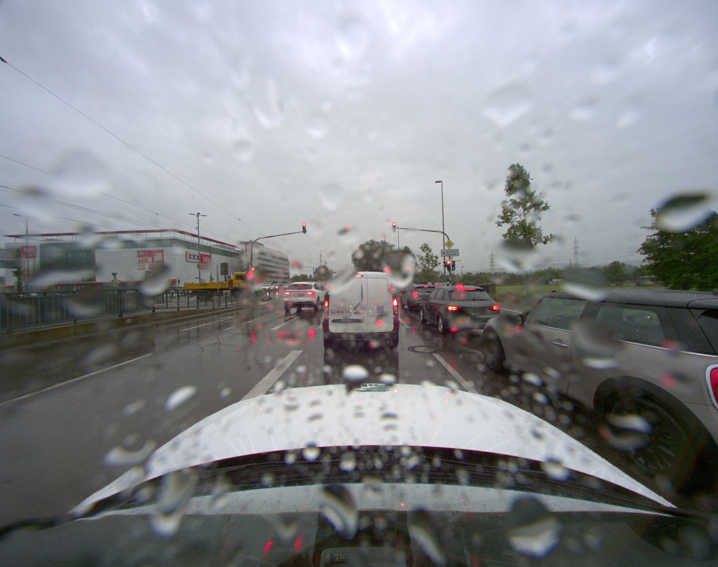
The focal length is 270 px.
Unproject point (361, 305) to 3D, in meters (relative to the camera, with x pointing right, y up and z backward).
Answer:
(-0.06, -0.50, -5.89)

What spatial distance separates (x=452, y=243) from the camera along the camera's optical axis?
75.7 feet

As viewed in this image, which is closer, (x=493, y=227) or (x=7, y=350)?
(x=7, y=350)

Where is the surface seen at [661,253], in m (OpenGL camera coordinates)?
(32.54, 3.11, -29.41)

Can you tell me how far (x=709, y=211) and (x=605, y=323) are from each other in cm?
3892

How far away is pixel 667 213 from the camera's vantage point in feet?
98.6

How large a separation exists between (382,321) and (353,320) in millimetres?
630

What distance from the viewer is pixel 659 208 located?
30663 mm

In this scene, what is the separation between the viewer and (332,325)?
587cm

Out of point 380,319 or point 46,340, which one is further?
point 46,340

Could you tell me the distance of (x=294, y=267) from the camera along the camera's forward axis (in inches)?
561

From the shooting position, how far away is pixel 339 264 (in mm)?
5904

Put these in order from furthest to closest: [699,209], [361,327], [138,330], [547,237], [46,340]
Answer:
1. [699,209]
2. [547,237]
3. [138,330]
4. [46,340]
5. [361,327]

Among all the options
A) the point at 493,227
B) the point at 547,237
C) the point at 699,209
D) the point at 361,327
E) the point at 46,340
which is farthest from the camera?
the point at 699,209

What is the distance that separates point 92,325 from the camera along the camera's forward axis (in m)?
8.16

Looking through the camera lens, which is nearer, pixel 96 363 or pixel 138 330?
pixel 96 363

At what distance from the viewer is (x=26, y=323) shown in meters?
6.71

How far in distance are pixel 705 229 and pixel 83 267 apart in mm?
54856

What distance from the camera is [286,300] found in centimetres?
1442

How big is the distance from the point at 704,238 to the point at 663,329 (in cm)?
4165

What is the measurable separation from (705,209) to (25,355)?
1810 inches

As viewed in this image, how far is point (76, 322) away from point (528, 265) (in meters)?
20.7

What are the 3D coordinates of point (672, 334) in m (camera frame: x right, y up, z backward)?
(2.40, -0.40, -2.09)
